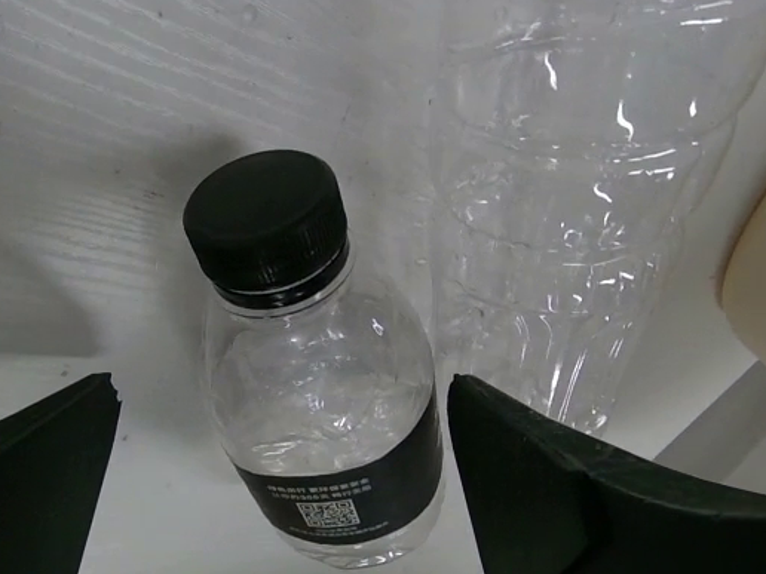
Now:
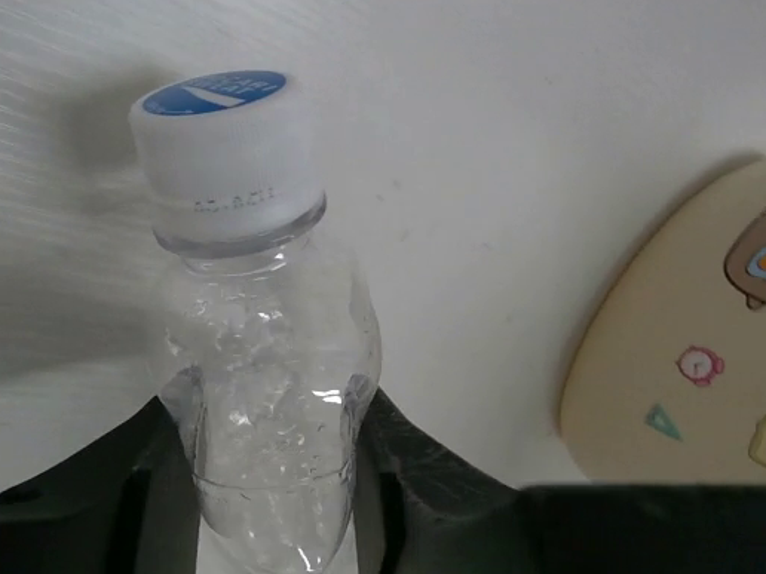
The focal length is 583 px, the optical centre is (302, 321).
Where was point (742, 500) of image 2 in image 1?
on the gripper
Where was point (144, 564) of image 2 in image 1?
on the gripper
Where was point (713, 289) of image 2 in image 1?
out of view
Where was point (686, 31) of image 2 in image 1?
out of view
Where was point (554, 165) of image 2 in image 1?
out of view
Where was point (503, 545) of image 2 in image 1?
on the gripper
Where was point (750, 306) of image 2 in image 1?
out of view
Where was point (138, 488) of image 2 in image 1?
on the gripper
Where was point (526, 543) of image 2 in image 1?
on the gripper
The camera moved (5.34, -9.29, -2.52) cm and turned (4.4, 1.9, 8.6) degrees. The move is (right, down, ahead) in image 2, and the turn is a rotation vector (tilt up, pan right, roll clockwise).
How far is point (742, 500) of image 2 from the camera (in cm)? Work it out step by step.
Same point in image 1: it moves with the camera, so can't triangulate
Depth ≈ 3.3 cm
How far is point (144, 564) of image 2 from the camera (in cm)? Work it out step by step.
Same point in image 1: it moves with the camera, so can't triangulate
Depth ≈ 8.0 cm
